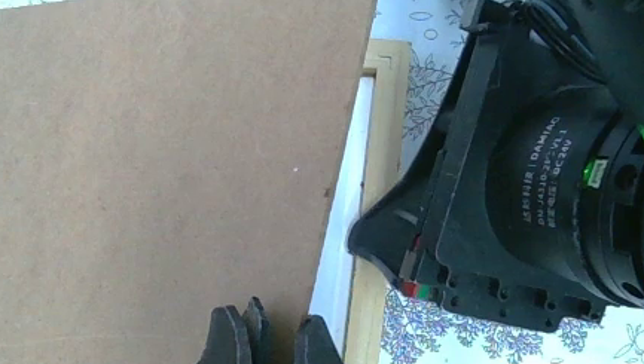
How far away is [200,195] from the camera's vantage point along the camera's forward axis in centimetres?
15.4

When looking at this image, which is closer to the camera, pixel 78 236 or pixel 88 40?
pixel 78 236

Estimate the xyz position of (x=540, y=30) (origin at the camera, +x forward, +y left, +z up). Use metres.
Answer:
(0.196, -0.064, 0.044)

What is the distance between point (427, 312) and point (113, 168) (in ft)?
0.578

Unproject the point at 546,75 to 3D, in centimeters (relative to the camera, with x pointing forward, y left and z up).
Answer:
(19.7, -6.7, 3.2)

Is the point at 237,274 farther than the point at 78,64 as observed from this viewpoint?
No

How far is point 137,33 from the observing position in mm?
180

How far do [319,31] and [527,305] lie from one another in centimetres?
11.9

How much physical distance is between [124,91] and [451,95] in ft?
0.391

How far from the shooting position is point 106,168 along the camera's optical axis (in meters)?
0.172

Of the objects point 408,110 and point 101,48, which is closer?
point 101,48

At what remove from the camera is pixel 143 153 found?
16.7 centimetres

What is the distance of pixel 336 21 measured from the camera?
0.151 meters

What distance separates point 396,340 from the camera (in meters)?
0.294

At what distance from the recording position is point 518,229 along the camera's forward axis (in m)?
0.186

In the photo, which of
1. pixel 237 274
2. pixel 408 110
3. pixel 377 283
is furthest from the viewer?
pixel 408 110

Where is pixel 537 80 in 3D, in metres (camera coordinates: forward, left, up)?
(0.197, -0.064, 0.030)

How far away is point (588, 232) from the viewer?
160 mm

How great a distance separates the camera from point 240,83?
0.518 ft

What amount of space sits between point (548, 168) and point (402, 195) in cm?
10.3

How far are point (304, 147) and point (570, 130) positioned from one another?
0.074 meters

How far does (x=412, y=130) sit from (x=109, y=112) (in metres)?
0.175

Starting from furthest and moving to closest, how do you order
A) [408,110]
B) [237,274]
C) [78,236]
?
[408,110] → [78,236] → [237,274]
